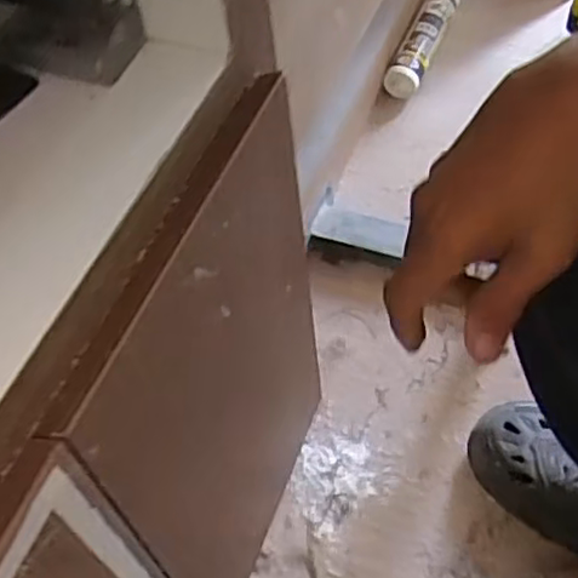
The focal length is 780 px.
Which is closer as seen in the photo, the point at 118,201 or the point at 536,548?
the point at 118,201

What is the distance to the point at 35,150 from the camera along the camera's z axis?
38.8 centimetres

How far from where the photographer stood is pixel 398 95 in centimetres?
105.4

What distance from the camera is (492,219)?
1.166 feet

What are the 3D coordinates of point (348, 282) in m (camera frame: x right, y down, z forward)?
(0.070, -0.008, 0.902)

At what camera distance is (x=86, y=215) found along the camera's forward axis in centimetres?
38.9

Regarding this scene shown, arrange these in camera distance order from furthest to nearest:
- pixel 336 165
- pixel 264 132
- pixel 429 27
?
pixel 429 27 → pixel 336 165 → pixel 264 132

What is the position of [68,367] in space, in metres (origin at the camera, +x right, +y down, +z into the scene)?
(-0.094, 0.033, 0.345)

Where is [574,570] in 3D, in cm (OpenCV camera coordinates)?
(26.5, 25.9, 71.6)

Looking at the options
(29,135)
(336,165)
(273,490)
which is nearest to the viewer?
(29,135)

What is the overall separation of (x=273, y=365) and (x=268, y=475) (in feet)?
0.37

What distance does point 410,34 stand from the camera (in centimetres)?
107.1

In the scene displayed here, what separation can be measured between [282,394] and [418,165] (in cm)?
49.4

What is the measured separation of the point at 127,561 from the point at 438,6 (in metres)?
0.95

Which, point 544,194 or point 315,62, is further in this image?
point 315,62

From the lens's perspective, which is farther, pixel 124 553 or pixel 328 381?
pixel 328 381

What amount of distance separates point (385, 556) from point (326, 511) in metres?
0.07

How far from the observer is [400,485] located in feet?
2.55

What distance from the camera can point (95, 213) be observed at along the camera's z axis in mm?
390

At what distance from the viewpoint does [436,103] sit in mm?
1059

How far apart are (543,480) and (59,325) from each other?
52.4 cm

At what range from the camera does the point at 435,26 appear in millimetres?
1096

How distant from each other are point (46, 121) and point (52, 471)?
0.17 meters
